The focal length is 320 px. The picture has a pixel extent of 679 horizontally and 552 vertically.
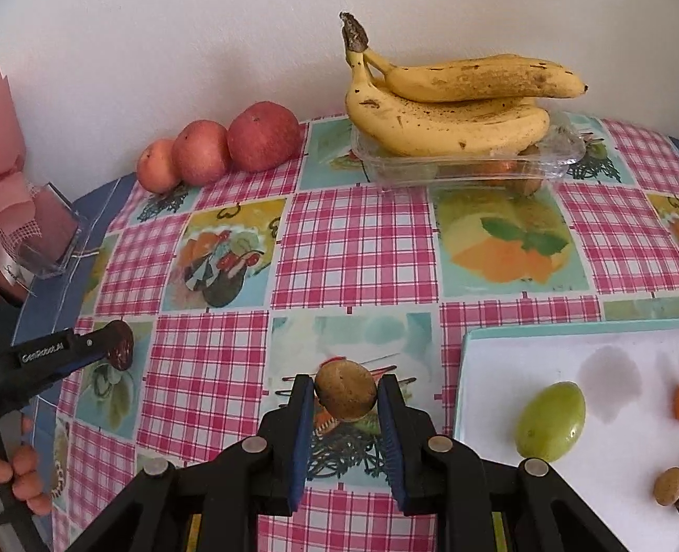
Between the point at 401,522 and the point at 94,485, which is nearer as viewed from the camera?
the point at 401,522

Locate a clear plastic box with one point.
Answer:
[469,164]

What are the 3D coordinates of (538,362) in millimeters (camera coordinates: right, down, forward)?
(123, 51, 166)

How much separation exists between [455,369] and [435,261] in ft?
0.247

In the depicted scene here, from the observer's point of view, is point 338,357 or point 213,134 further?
point 213,134

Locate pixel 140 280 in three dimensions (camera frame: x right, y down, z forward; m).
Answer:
(-0.205, 0.001, 0.288)

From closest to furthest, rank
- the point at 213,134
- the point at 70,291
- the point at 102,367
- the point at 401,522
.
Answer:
the point at 401,522 → the point at 102,367 → the point at 213,134 → the point at 70,291

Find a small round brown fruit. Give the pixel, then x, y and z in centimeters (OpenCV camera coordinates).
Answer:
[346,403], at (0.2, 4.5, 10.8)

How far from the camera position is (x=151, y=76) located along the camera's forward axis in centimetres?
29.8

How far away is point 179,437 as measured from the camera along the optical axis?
0.201 metres

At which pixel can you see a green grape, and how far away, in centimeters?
(550, 429), 12.1 centimeters

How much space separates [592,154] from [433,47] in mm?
197

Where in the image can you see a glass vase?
(45,240)

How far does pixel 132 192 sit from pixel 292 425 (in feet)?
1.515

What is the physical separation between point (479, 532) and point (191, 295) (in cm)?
26.9

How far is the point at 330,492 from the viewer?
0.163 meters

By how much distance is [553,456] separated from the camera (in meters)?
0.118

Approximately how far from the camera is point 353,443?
17.7 cm

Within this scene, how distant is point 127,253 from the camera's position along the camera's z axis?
318 millimetres

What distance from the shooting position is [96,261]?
33.5 cm

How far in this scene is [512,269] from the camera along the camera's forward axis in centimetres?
19.9

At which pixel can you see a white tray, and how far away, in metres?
(605,326), 0.145 metres
